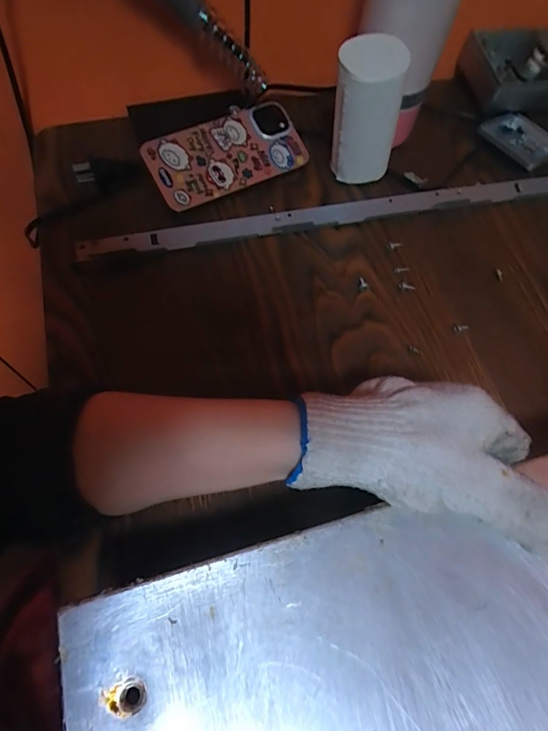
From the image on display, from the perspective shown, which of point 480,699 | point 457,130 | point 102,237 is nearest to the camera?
point 480,699

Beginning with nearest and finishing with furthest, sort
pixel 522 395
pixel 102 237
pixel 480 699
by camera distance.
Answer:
pixel 480 699 → pixel 522 395 → pixel 102 237

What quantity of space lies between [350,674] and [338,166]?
0.373 metres

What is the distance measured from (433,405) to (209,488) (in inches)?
5.06

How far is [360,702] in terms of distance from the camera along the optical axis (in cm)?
18.5

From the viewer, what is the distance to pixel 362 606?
0.201 m

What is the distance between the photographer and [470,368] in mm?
330

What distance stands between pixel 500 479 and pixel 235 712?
15.9cm

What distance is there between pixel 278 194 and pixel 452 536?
0.305 m

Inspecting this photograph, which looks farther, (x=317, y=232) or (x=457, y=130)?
(x=457, y=130)

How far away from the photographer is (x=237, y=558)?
207 millimetres

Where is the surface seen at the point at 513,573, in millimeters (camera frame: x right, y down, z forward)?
(117, 102, 209)

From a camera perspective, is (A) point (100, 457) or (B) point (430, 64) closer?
(A) point (100, 457)

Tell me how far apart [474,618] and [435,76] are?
0.507m

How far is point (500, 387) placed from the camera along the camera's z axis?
0.321m

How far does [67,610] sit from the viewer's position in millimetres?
195

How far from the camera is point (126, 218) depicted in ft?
1.203

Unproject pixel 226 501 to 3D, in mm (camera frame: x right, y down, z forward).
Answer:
(-31, 88, 276)

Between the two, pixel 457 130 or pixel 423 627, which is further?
pixel 457 130

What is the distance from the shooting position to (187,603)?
0.654 ft

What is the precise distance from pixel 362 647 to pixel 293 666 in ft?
0.107

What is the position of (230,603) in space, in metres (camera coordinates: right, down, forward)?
(-0.020, 0.111, 0.199)

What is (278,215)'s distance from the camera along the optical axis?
0.377 metres
